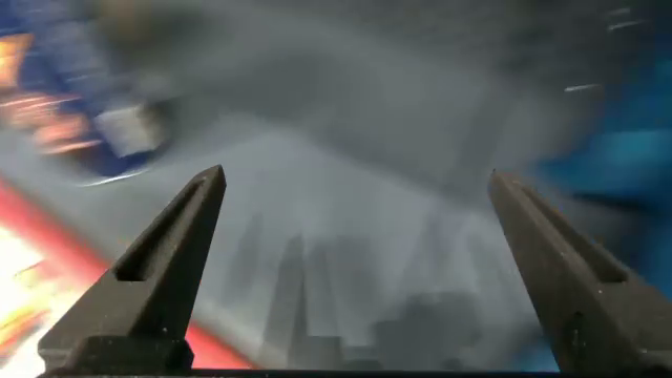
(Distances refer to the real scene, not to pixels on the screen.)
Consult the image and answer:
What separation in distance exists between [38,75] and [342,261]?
0.636ft

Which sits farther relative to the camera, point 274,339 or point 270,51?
point 270,51

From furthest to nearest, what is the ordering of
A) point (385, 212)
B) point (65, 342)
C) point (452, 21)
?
1. point (452, 21)
2. point (385, 212)
3. point (65, 342)

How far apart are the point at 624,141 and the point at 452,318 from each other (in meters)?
0.145

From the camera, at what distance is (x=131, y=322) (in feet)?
0.212

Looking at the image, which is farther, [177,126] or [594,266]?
[177,126]

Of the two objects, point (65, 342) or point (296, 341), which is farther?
point (296, 341)

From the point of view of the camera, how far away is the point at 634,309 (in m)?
0.069

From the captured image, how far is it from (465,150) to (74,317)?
0.254m

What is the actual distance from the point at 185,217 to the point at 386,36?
305mm

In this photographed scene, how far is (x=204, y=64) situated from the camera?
1.102ft

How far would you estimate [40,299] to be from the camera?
0.642 feet

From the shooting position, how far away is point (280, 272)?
0.204m

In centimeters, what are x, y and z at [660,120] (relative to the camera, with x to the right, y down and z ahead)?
(17.8, -3.8, 18.5)

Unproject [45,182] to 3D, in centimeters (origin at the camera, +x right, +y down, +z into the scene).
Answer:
(-20.8, -0.5, 24.5)

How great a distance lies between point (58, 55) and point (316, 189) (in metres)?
0.163

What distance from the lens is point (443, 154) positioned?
261mm

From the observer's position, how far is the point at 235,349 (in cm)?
17.9

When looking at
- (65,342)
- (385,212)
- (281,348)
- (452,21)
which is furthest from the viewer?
(452,21)

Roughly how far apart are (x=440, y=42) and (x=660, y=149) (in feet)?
0.622

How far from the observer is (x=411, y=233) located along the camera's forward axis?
0.220m

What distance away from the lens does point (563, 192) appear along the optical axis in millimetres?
236

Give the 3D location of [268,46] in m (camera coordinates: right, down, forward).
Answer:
(-0.068, -0.146, 0.351)
